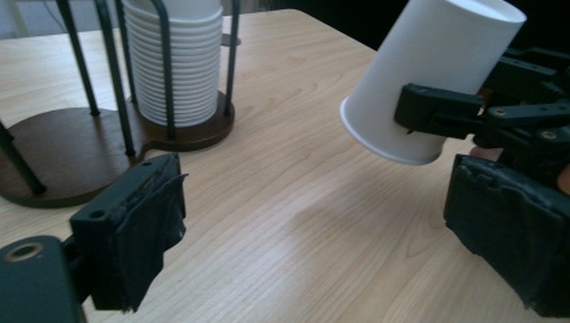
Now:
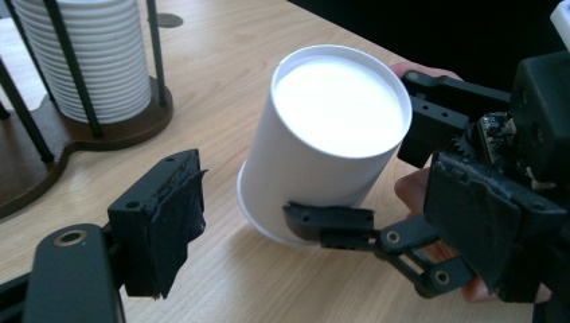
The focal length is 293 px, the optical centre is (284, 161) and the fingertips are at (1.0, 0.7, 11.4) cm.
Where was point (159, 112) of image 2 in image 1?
[223, 121]
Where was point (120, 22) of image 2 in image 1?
[209, 39]
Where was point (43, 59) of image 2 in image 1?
[139, 67]
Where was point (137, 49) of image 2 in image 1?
[216, 63]
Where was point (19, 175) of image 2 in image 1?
[107, 166]
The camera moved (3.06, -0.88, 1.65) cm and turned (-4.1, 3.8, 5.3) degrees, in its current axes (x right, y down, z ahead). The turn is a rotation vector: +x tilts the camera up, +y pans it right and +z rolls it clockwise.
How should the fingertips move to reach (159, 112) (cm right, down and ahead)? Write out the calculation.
In image 1: (223, 121)
Lens distortion: small
Without the rotation = (223, 121) rotated by (4.1, -3.8, -5.3) degrees = (197, 105)
Shift in x = 197 - 159 = 38 px
Pixels from centre = 197 - 284 = -87 px
Depth = (focal length * move right - pixels from centre * move ahead) / shift = (293 * 3.06 - (-87) * 1.65) / 38 = (896.58 - (-143.55)) / 38 = 1040.13 / 38 = 27.4 cm
Right of the camera: about -11.8 cm
Down from the camera: about -4.7 cm
From the fingertips = (right, down, depth) - fingertips = (-11.8, -4.7, 27.4) - (1.0, 0.7, 11.4) = (-12.8, -5.4, 16.0) cm
Would closing now pinch that exact spot? no
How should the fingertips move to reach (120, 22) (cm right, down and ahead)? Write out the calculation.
In image 1: (209, 39)
Lens distortion: small
Without the rotation = (209, 39) rotated by (4.1, -3.8, -5.3) degrees = (172, 20)
Shift in x = 172 - 120 = 52 px
Pixels from centre = 172 - 284 = -112 px
Depth = (focal length * move right - pixels from centre * move ahead) / shift = (293 * 3.06 - (-112) * 1.65) / 52 = (896.58 - (-184.8)) / 52 = 1081.38 / 52 = 20.8 cm
Right of the camera: about -11.8 cm
Down from the camera: about -10.0 cm
From the fingertips = (right, down, depth) - fingertips = (-11.8, -10.0, 20.8) - (1.0, 0.7, 11.4) = (-12.8, -10.7, 9.4) cm
Would closing now pinch that exact spot? no
